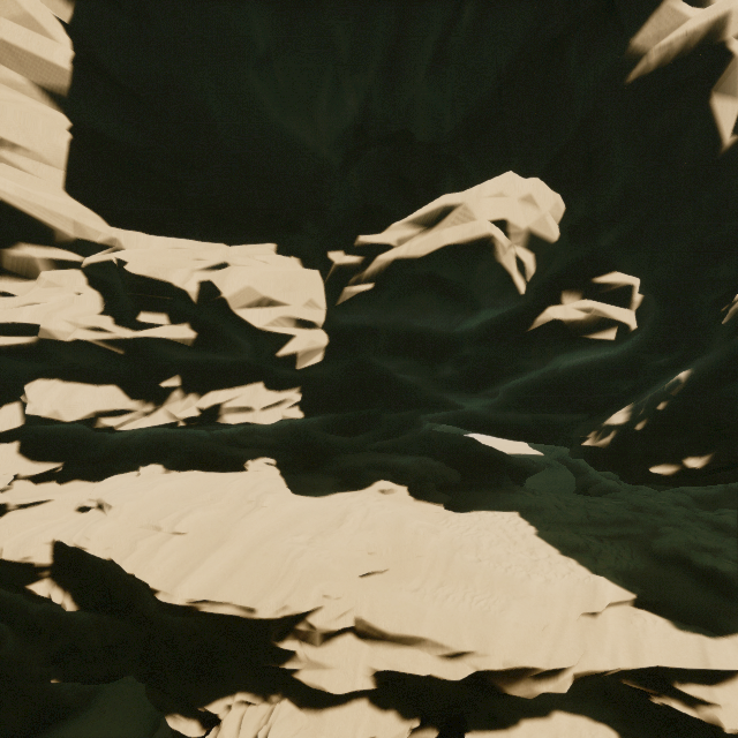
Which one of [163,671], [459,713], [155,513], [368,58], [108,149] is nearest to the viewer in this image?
[459,713]

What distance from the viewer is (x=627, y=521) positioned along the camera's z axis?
13.2m

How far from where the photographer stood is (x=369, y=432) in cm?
1775

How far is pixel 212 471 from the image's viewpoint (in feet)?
45.3

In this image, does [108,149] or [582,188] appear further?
[108,149]

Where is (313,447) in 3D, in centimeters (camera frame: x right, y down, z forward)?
(-252, 356, 1664)

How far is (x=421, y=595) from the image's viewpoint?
9.51 meters

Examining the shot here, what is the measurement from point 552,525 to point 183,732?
42.6 feet

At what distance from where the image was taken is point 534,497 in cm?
1550

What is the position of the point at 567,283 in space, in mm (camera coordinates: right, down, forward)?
(6305, -2723, 11695)

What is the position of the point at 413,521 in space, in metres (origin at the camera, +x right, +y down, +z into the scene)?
(1.41, 4.86, 11.74)

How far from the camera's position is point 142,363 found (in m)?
12.5

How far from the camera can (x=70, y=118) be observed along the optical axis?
13.2 m

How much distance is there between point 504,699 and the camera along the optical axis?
8.96m

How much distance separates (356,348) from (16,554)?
38.5 ft

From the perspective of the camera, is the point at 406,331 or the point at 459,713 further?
the point at 406,331

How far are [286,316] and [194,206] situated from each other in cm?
709

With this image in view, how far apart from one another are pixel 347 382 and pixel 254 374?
3774 mm

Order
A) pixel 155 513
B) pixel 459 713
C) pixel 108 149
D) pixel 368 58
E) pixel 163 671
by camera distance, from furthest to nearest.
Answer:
1. pixel 108 149
2. pixel 368 58
3. pixel 163 671
4. pixel 155 513
5. pixel 459 713

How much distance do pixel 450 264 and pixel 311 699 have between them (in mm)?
11886

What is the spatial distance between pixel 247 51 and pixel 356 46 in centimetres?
460

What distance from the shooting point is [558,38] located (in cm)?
1011

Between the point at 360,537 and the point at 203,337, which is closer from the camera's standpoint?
the point at 360,537
